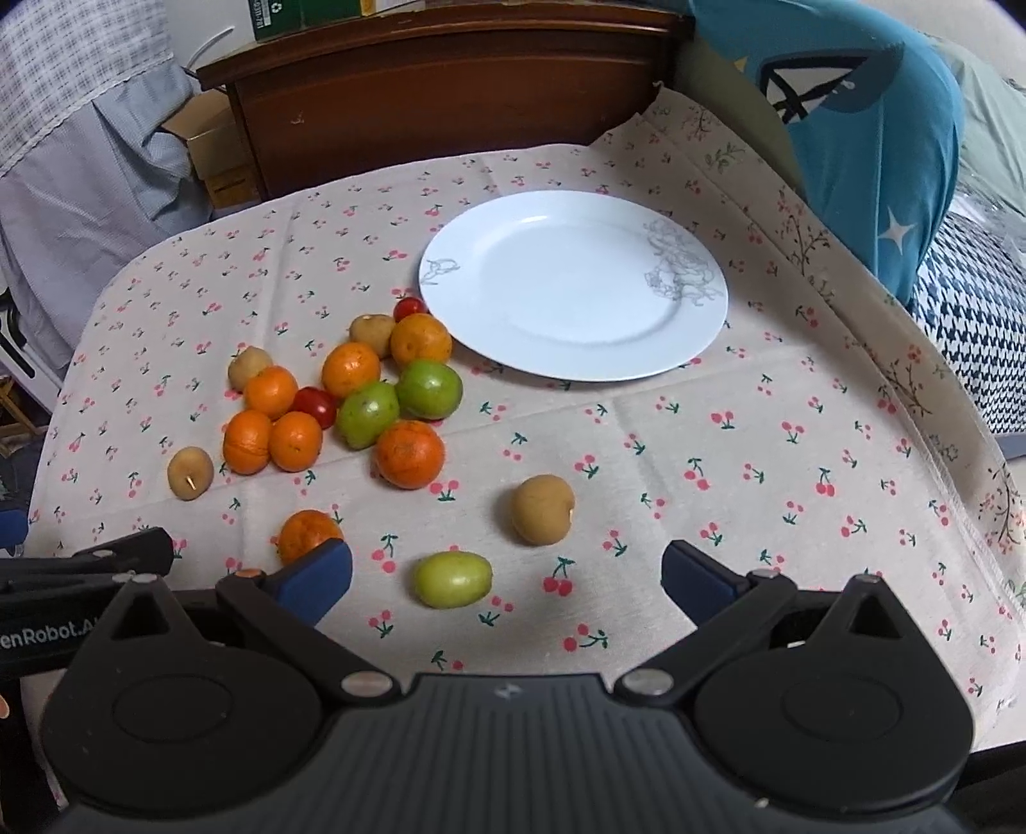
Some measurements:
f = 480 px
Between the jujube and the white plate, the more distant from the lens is the white plate.
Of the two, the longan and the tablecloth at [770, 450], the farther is the tablecloth.
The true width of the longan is 2.7 cm.
